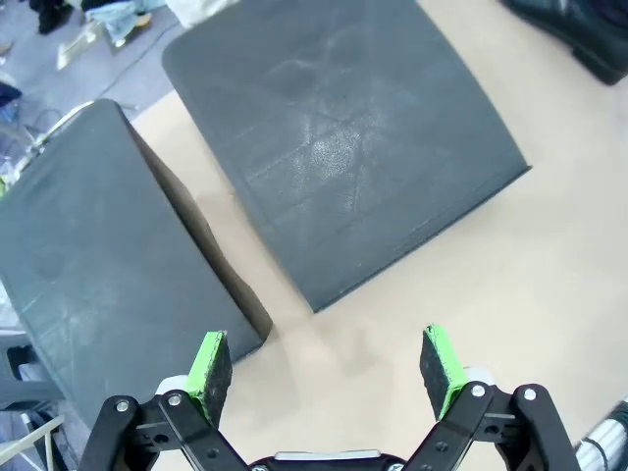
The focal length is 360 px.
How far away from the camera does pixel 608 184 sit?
29.2 cm

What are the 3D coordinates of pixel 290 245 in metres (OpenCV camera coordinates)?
(-0.016, 0.006, 0.258)

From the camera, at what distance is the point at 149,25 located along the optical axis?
1643mm

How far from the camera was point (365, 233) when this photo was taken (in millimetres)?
258

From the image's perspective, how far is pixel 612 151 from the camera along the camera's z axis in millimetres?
296

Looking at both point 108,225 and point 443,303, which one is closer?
point 108,225

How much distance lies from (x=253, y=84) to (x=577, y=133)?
347mm

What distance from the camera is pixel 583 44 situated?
287mm

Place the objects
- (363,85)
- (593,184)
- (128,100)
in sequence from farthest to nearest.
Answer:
(128,100), (593,184), (363,85)

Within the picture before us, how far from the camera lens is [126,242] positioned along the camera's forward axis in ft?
0.839

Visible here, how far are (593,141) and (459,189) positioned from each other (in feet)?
0.733

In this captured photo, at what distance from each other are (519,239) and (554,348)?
0.116 m

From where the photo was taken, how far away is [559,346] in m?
0.277

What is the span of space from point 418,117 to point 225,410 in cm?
31.7

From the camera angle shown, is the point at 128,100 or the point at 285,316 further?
the point at 128,100

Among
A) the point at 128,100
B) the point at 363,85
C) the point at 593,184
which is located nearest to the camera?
the point at 363,85

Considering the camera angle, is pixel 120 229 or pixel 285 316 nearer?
pixel 120 229

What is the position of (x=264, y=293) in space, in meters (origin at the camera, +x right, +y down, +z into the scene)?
(-0.045, 0.052, 0.328)

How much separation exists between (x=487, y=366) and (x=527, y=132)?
0.791 feet

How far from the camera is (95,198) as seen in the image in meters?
0.254

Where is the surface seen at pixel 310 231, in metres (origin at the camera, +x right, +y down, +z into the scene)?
(-0.002, -0.005, 0.258)

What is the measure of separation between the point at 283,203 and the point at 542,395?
209 mm

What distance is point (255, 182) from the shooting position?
256mm
